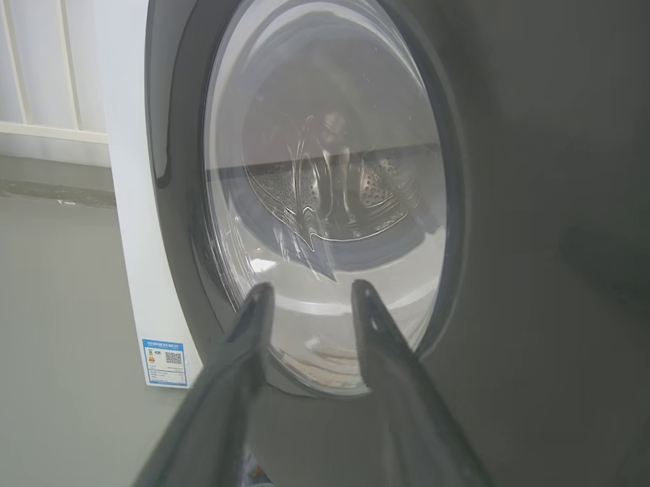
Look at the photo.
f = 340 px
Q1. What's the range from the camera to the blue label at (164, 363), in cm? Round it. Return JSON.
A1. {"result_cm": 60}

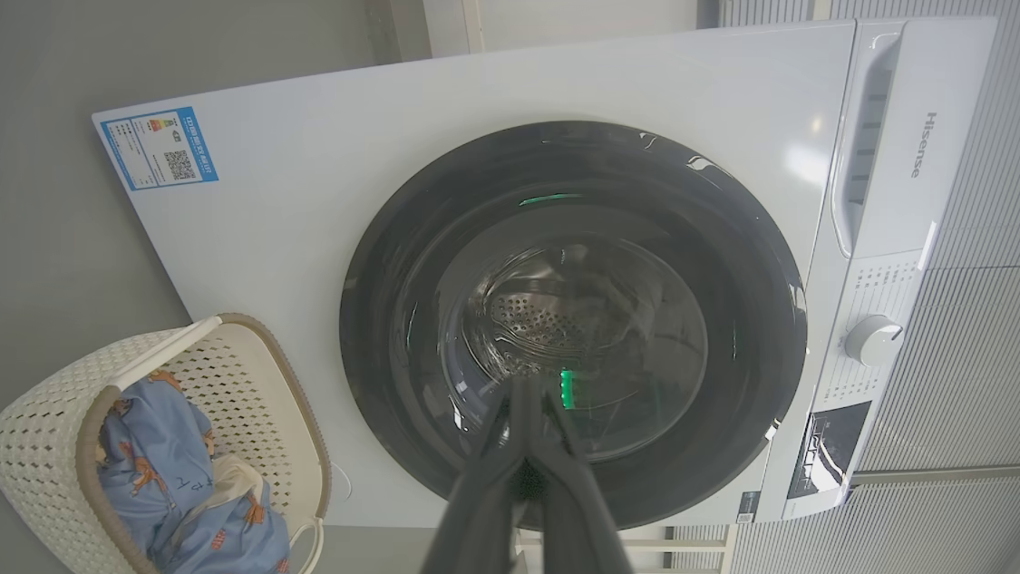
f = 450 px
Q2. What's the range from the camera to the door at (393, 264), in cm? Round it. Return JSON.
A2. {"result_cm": 43}

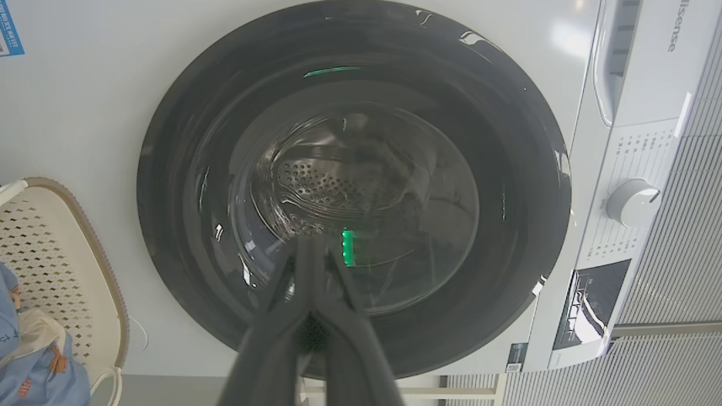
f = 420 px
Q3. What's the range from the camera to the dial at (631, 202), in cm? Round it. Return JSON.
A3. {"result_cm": 47}

